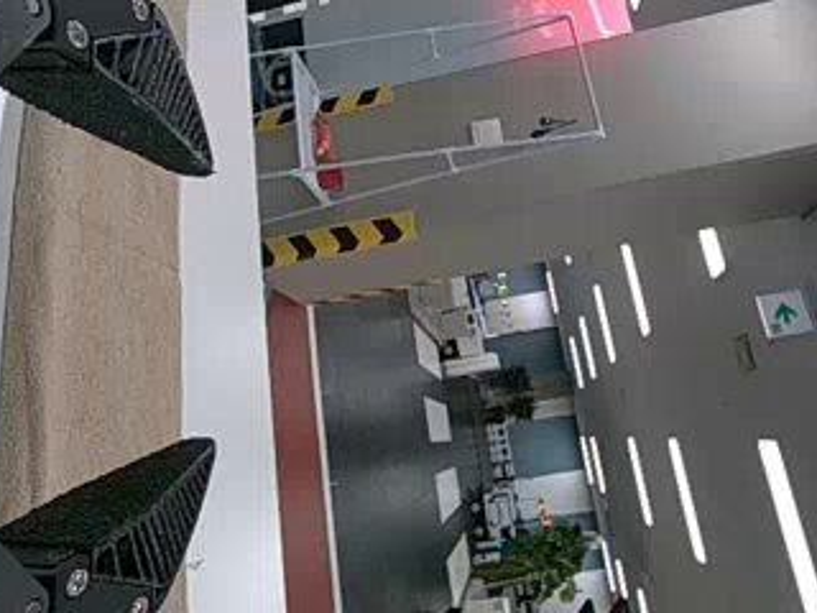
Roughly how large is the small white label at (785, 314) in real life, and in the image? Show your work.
True size ≈ 23.0 cm
Opposite edges: (762, 319), (807, 310)
Size in pixels = √((807 − 762)² + (319 − 310)²) = 46 px
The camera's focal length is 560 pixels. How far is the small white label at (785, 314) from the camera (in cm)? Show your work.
Depth = focal length × true size / size in pixels = 560 × 23.0 / 46 = 280.0 cm
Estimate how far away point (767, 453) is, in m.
3.63
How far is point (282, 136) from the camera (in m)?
2.49
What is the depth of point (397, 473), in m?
4.70
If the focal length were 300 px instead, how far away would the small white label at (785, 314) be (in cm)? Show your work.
Depth = focal length × true size / size in pixels = 300 × 23.0 / 46 = 150.0 cm
